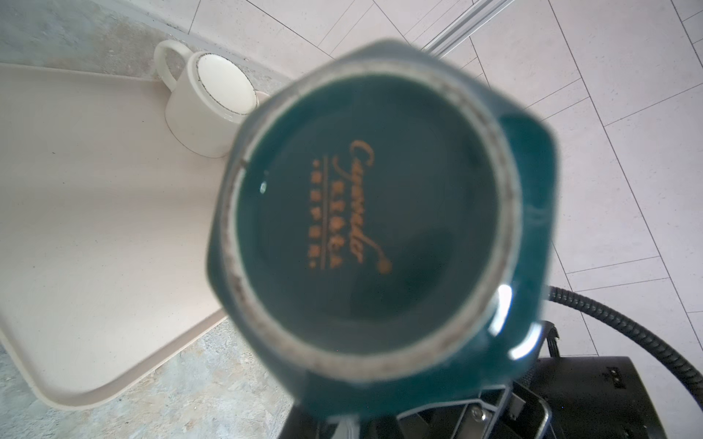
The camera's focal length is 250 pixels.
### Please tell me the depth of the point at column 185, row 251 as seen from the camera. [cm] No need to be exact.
27

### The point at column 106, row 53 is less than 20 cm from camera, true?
no

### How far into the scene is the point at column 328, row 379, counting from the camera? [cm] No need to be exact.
7

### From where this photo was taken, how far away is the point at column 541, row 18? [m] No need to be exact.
0.48

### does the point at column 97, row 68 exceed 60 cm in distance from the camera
no

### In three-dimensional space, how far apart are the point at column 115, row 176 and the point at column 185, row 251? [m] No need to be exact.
0.09

